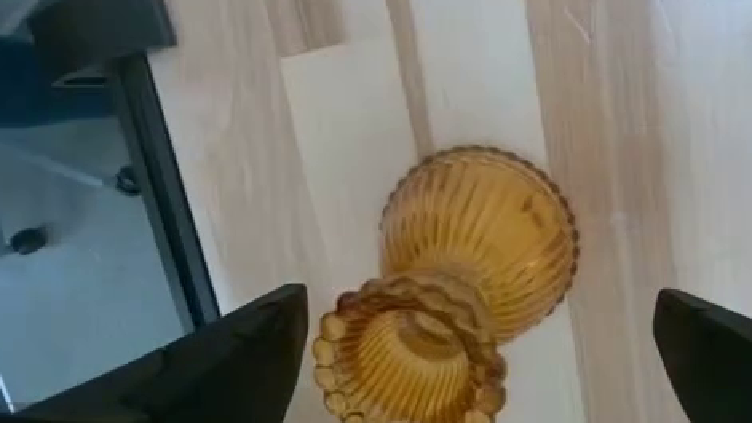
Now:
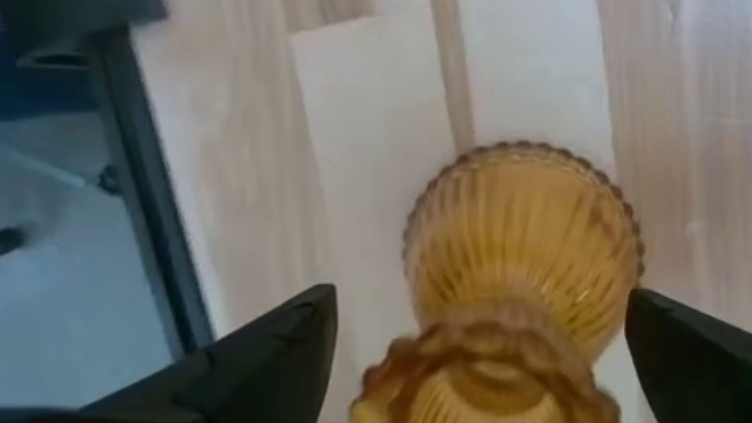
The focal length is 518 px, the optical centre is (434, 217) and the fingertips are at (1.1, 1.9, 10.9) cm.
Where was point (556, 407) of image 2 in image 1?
[466, 360]
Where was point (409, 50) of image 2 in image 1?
[376, 71]
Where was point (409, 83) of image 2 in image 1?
[377, 100]
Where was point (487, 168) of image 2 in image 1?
[442, 169]
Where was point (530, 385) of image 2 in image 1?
[456, 335]
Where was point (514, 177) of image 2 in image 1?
[463, 176]
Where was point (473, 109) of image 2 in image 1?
[431, 119]
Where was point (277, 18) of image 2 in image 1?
[268, 46]
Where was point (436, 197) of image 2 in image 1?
[402, 194]
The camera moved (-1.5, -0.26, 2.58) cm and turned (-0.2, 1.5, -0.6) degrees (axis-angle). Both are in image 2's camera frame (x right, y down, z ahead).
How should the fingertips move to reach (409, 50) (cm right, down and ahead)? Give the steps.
In image 1: (376, 71)
Lens distortion: small
Without the rotation = (376, 71) rotated by (0.2, -1.5, 0.6) degrees = (364, 68)
Shift in x = 364 - 409 = -45 px
Pixels from centre = 364 - 434 = -70 px
Depth = (focal length * move right - pixels from centre * move ahead) / shift = (518 * (-1.5) - (-70) * 2.58) / (-45) = (-777 - (-180.6)) / (-45) = -596.4 / (-45) = 13.3 cm
Right of the camera = (x - centre x) * depth / focal length = (409 - 434) * 13.3 / 518 = -0.6 cm
Down from the camera = (y - centre y) * depth / focal length = (50 - 217) * 13.3 / 518 = -4.3 cm
Offset = (right, down, depth) - fingertips = (-0.6, -4.3, 13.3) - (1.1, 1.9, 10.9) = (-1.7, -6.2, 2.4) cm
Is that point where the fingertips would close? no
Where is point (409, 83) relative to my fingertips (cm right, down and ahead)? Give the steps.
In image 1: (377, 100)
Lens distortion: small
Without the rotation = (377, 100) rotated by (0.2, -1.5, 0.6) degrees = (364, 97)
Shift in x = 364 - 409 = -45 px
Pixels from centre = 364 - 434 = -70 px
Depth = (focal length * move right - pixels from centre * move ahead) / shift = (518 * (-1.5) - (-70) * 2.58) / (-45) = (-777 - (-180.6)) / (-45) = -596.4 / (-45) = 13.3 cm
Right of the camera = (x - centre x) * depth / focal length = (409 - 434) * 13.3 / 518 = -0.6 cm
Down from the camera = (y - centre y) * depth / focal length = (83 - 217) * 13.3 / 518 = -3.4 cm
Offset = (right, down, depth) - fingertips = (-0.6, -3.4, 13.3) - (1.1, 1.9, 10.9) = (-1.7, -5.3, 2.4) cm
Is that point where the fingertips would close? no
